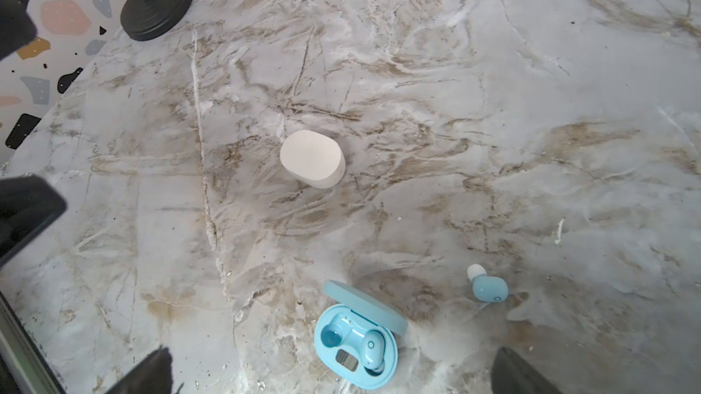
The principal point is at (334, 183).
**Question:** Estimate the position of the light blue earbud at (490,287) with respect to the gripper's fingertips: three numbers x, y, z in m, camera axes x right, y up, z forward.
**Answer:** (0.104, -0.015, 0.120)

